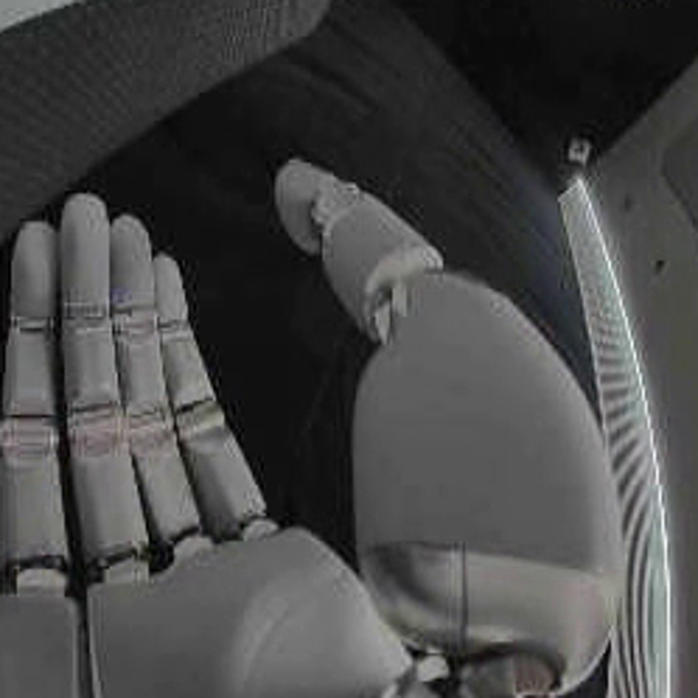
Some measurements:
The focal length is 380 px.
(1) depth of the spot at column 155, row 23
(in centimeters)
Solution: 22.3
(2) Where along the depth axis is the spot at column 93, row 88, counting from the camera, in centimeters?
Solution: 20.3
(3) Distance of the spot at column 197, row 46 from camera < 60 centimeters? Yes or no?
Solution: Yes.
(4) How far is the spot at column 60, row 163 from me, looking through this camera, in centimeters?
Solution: 21.6
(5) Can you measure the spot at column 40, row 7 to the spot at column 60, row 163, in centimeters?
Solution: 12.4
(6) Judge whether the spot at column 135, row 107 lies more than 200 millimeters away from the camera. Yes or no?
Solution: Yes.
